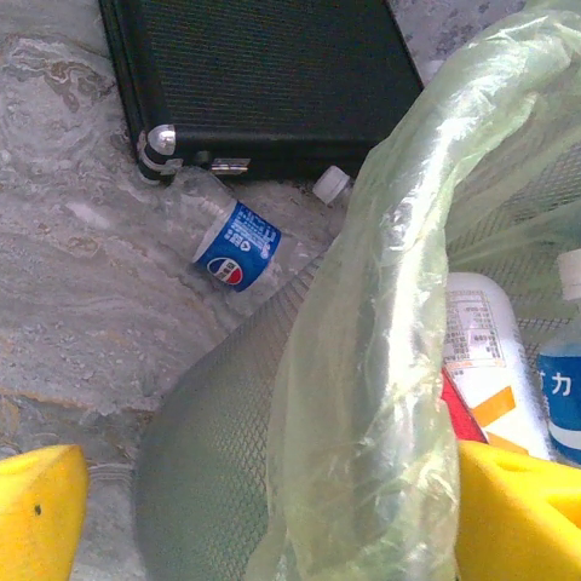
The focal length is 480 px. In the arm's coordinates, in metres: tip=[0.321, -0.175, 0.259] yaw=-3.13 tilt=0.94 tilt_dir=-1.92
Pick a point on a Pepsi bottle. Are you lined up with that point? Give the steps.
Pepsi bottle: at (236, 241)
Going straight down, the gripper lands at: (260, 469)
Gap right in the image ≈ 0.067 m, ignoring height (the point only appears left of the landing spot because of the viewpoint)
Gap up in the image ≈ 0.159 m
Image right, in the arm's axes = (cos(yaw), sin(yaw)) = (cos(-3.13), sin(-3.13)) = (-1.000, -0.012)
Image up, in the arm's axes = (-sin(yaw), cos(yaw)) = (0.012, -1.000)
Move = gap right · image right + gap up · image up = 0.067 · (-1.000, -0.012) + 0.159 · (0.012, -1.000) = (-0.065, -0.160) m
New position = tip + move = (0.321, -0.175) + (-0.065, -0.160) = (0.256, -0.335) m
Distance to move = √((-0.065)² + (-0.160)²) = 0.173 m
Lined up (within 0.02 m)? 0.173 ≥ 0.02, so no
